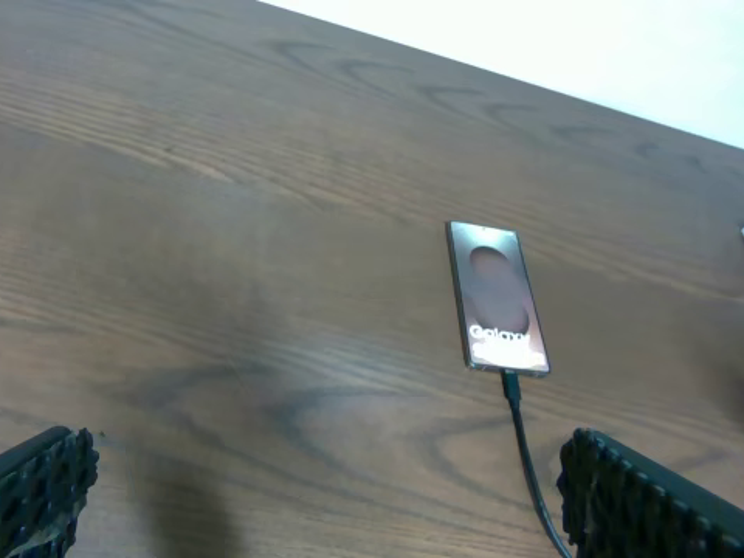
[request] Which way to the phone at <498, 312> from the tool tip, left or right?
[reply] Right
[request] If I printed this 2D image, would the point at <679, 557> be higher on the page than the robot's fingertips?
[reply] No
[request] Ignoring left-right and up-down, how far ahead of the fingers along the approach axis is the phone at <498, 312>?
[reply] ~331 millimetres
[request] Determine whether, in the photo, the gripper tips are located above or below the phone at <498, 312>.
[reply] Below
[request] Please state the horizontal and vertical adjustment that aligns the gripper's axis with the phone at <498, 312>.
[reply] Right 156 millimetres / down 157 millimetres
